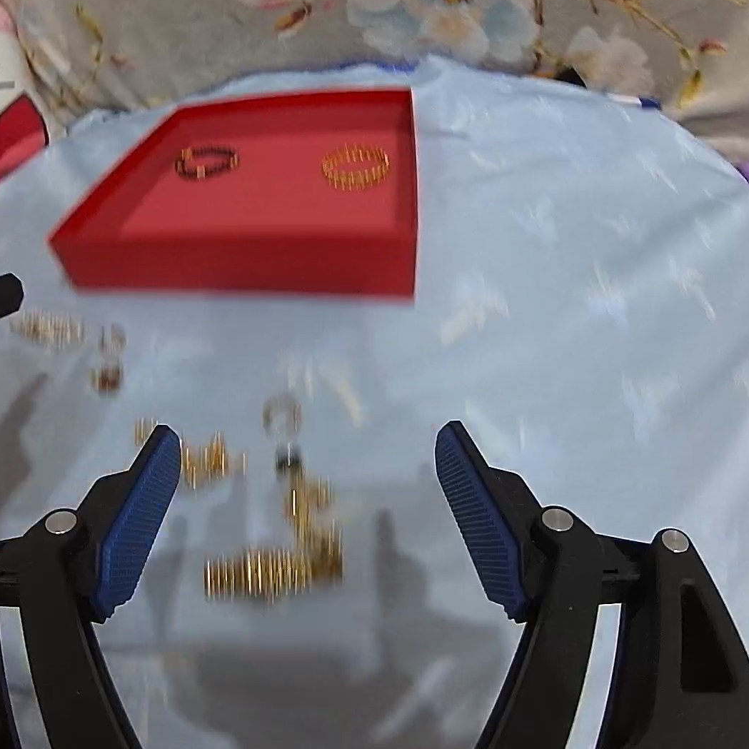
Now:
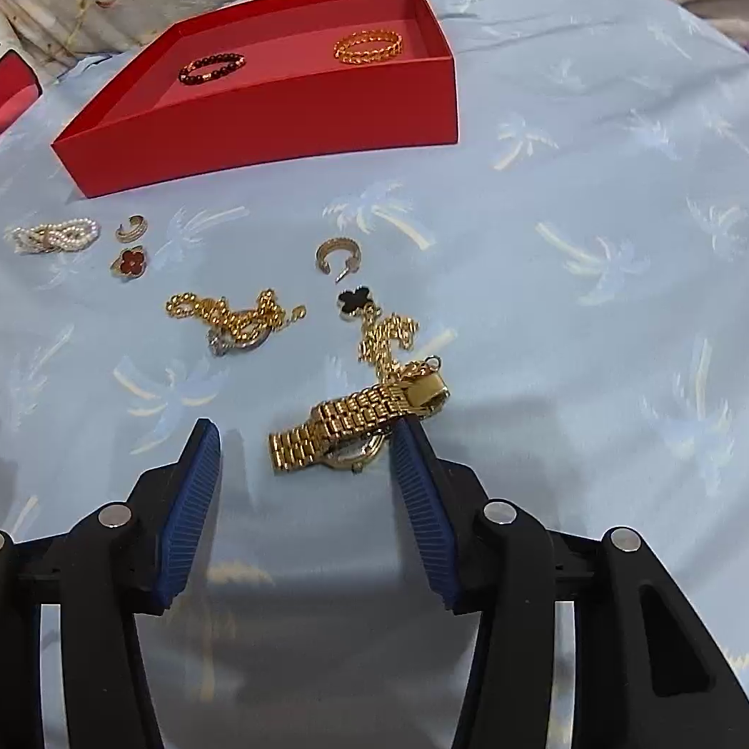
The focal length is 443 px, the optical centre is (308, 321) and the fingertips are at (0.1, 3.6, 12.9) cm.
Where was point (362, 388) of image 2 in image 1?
[281, 544]
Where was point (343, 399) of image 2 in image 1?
[265, 550]
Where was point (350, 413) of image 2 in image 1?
[267, 563]
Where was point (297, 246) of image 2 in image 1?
[250, 394]
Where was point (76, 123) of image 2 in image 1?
[71, 218]
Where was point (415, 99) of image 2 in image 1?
[377, 261]
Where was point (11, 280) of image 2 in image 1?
[1, 359]
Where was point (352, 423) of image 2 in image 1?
[267, 571]
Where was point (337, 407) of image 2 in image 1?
[259, 556]
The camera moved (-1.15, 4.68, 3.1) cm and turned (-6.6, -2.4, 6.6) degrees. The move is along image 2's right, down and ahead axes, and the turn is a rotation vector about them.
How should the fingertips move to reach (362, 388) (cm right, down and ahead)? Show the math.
In image 1: (281, 544)
Lens distortion: too large to triangulate
Depth ≈ 13.8 cm
Right of the camera = (x − centre x) × depth / focal length = (362 − 308) × 13.8 / 443 = 1.7 cm
Down from the camera = (y − centre y) × depth / focal length = (388 − 321) × 13.8 / 443 = 2.1 cm
Offset = (right, down, depth) − fingertips = (1.7, 2.1, 13.8) − (0.1, 3.6, 12.9) = (1.6, -1.5, 0.9) cm
Between the fingers? maybe
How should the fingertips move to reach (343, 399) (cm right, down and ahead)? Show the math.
In image 1: (265, 550)
Lens distortion: too large to triangulate
Depth ≈ 12.8 cm
Right of the camera = (x − centre x) × depth / focal length = (343 − 308) × 12.8 / 443 = 1.0 cm
Down from the camera = (y − centre y) × depth / focal length = (399 − 321) × 12.8 / 443 = 2.3 cm
Offset = (right, down, depth) − fingertips = (1.0, 2.3, 12.8) − (0.1, 3.6, 12.9) = (0.9, -1.3, -0.1) cm
Between the fingers? maybe
